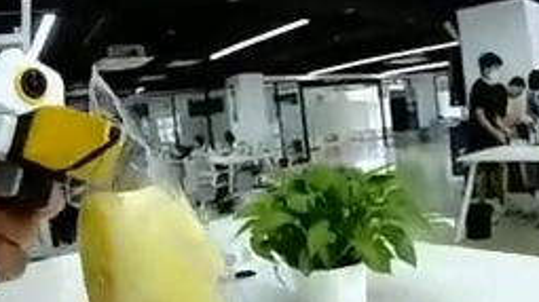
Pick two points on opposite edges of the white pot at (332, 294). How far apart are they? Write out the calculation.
Real size ~ 13.5 cm
Edge pixels: (298, 299), (365, 293)
Size in the image = sqrt((365 - 298)**2 + (299 - 293)**2) = 67 px
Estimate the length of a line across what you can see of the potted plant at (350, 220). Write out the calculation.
Real size ~ 26.8 cm
Edge pixels: (291, 270), (398, 181)
Size in the image = sqrt((398 - 291)**2 + (270 - 181)**2) = 139 px
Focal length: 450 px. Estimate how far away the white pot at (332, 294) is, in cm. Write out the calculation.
Depth = focal length * real size / size in the image = 450 * 13.5 / 67 = 90.7 cm
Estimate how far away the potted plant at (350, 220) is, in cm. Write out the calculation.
Depth = focal length * real size / size in the image = 450 * 26.8 / 139 = 86.8 cm
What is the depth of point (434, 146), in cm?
593.4
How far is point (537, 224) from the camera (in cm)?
369.5
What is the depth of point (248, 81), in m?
5.951
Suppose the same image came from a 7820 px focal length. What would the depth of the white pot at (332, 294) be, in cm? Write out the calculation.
Depth = focal length * real size / size in the image = 7820 * 13.5 / 67 = 1575.7 cm
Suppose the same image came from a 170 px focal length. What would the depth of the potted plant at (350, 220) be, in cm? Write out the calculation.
Depth = focal length * real size / size in the image = 170 * 26.8 / 139 = 32.8 cm
